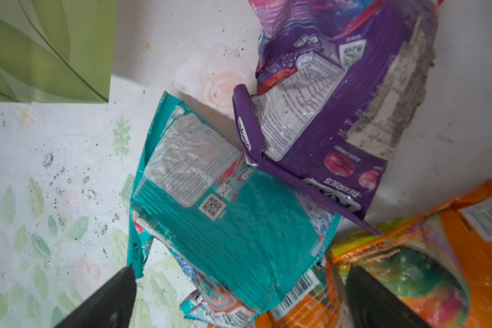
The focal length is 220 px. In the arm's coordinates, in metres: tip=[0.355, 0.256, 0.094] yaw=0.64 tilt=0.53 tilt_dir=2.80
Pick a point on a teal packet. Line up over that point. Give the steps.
Teal packet: pixel (246, 234)
Spot straight below the gripper: (252, 254)
Error right in the image ≈ -0.005 m
Error up in the image ≈ 0.007 m
Image right, in the arm's axes = (cos(yaw), sin(yaw)) = (cos(0.64), sin(0.64)) = (0.802, 0.597)
Image up, in the arm's axes = (-sin(yaw), cos(yaw)) = (-0.597, 0.802)
Move = error right × image right + error up × image up = -0.005 × (0.802, 0.597) + 0.007 × (-0.597, 0.802) = (-0.008, 0.003) m
Goal = tip + move = (0.355, 0.256) + (-0.008, 0.003) = (0.347, 0.259) m
Distance to move = √((-0.008)² + 0.003²) = 0.009 m
Lined up already (within 0.02 m)? 0.009 < 0.02, so yes
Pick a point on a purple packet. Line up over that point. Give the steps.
Purple packet: pixel (345, 10)
Spot straight below the gripper: (252, 254)
Error right in the image ≈ 0.043 m
Error up in the image ≈ 0.109 m
Image right, in the arm's axes = (cos(yaw), sin(yaw)) = (cos(0.64), sin(0.64)) = (0.802, 0.597)
Image up, in the arm's axes = (-sin(yaw), cos(yaw)) = (-0.597, 0.802)
Move = error right × image right + error up × image up = 0.043 × (0.802, 0.597) + 0.109 × (-0.597, 0.802) = (-0.031, 0.113) m
Goal = tip + move = (0.355, 0.256) + (-0.031, 0.113) = (0.324, 0.369) m
Distance to move = √((-0.031)² + 0.113²) = 0.117 m
Lined up already (within 0.02 m)? 0.117 ≥ 0.02, so no
